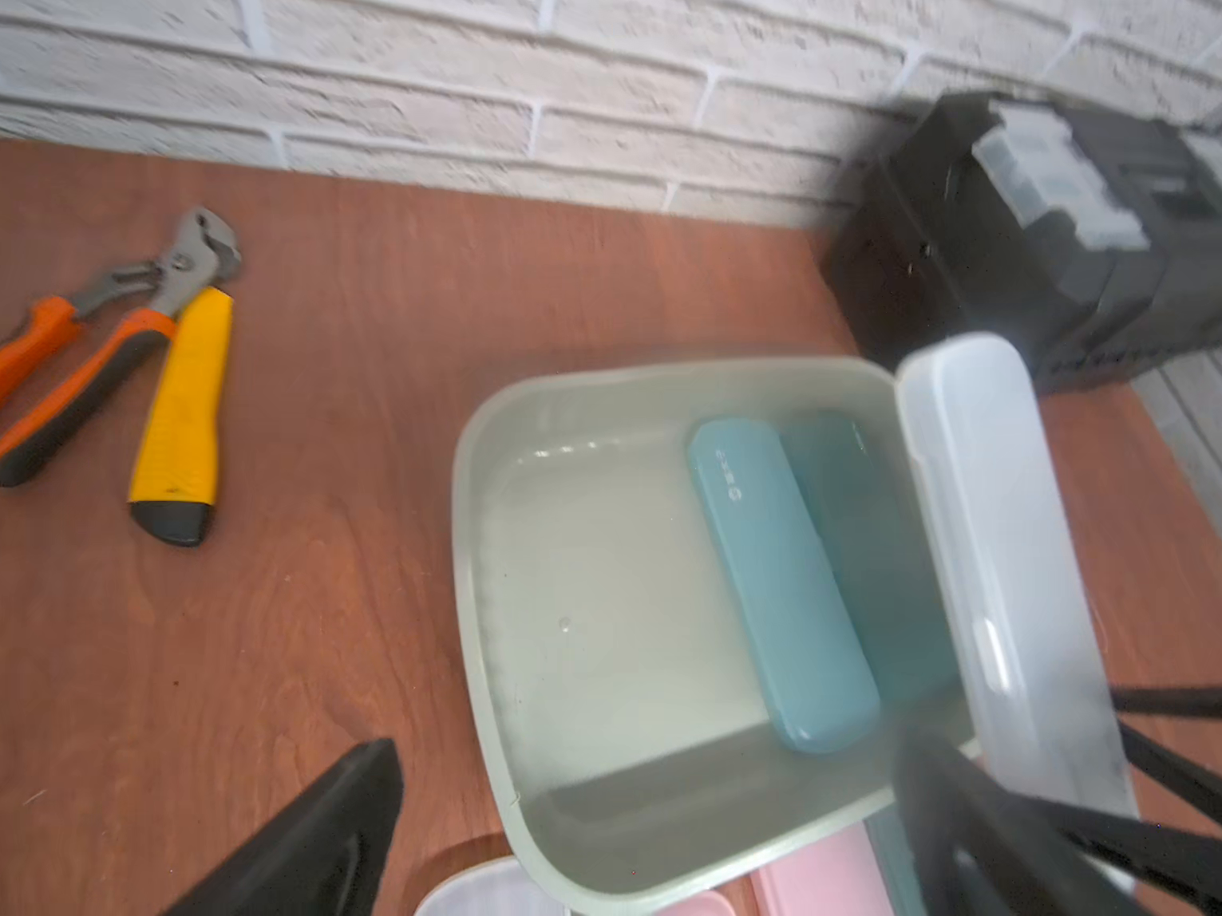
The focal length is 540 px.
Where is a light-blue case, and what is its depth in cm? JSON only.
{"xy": [777, 571], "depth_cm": 36.5}
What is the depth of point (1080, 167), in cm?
39.7
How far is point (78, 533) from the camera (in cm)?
27.6
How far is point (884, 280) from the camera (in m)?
0.466
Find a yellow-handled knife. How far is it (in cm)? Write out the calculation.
Position in the image: (180, 408)
Edges: (163, 540), (216, 288)
Size in the image = sqrt((216 - 163)^2 + (540 - 288)^2) = 258 px
True size: about 15.5 cm
Distance = focal length * true size / size in the image = 540 * 15.5 / 258 = 32.4 cm
